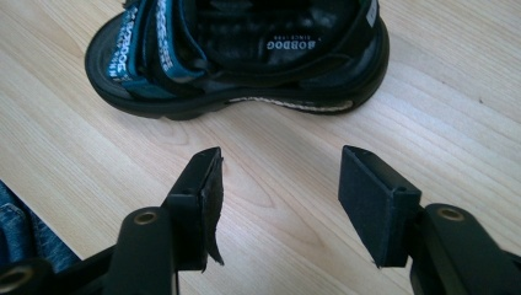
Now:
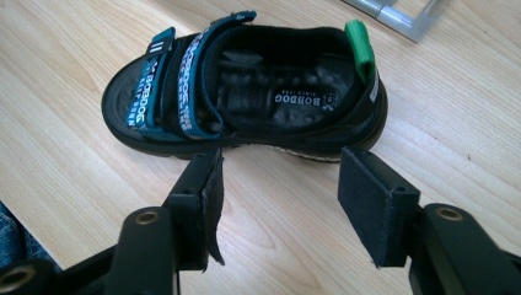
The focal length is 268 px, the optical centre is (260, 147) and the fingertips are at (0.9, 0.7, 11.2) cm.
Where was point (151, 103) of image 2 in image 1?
[132, 51]
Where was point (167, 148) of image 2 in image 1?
[157, 107]
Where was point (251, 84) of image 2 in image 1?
[241, 33]
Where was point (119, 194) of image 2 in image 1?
[113, 161]
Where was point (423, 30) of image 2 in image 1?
out of view
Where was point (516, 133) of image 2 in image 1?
out of view
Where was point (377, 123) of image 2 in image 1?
[379, 64]
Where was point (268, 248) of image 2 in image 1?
[267, 208]
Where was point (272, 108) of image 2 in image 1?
[264, 57]
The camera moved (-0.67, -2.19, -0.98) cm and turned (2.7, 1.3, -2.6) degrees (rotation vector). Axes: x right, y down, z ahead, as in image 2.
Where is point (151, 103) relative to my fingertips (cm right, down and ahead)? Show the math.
Match in image 1: (132, 51)
Lens distortion: small
Without the rotation = (132, 51) rotated by (-2.7, -1.3, 2.6) degrees = (131, 58)
Disparity in y = 58 - 103 = -45 px
Pixels from centre = 58 - 147 = -89 px
Depth = (focal length * move down - pixels from centre * move ahead) / disparity = (268 * (-2.19) - (-89) * (-0.98)) / (-45) = (-586.92 - 87.22) / (-45) = -674.14 / (-45) = 15.0 cm
Right of the camera = (x - centre x) * depth / focal length = (151 - 260) * 15.0 / 268 = -6.1 cm
Down from the camera = (y - centre y) * depth / focal length = (103 - 147) * 15.0 / 268 = -2.5 cm
Offset = (right, down, depth) - fingertips = (-6.1, -2.5, 15.0) - (0.9, 0.7, 11.2) = (-7.0, -3.2, 3.8) cm
Is that point where the fingertips would close? no
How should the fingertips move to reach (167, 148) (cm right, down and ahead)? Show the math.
Match in image 1: (157, 107)
Lens distortion: small
Without the rotation = (157, 107) rotated by (-2.7, -1.3, 2.6) degrees = (152, 115)
Disparity in y = 115 - 148 = -33 px
Pixels from centre = 115 - 147 = -32 px
Depth = (focal length * move down - pixels from centre * move ahead) / disparity = (268 * (-2.19) - (-32) * (-0.98)) / (-33) = (-586.92 - 31.36) / (-33) = -618.28 / (-33) = 18.7 cm
Right of the camera = (x - centre x) * depth / focal length = (167 - 260) * 18.7 / 268 = -6.5 cm
Down from the camera = (y - centre y) * depth / focal length = (148 - 147) * 18.7 / 268 = 0.1 cm
Offset = (right, down, depth) - fingertips = (-6.5, 0.1, 18.7) - (0.9, 0.7, 11.2) = (-7.4, -0.6, 7.5) cm
Is that point where the fingertips would close? no
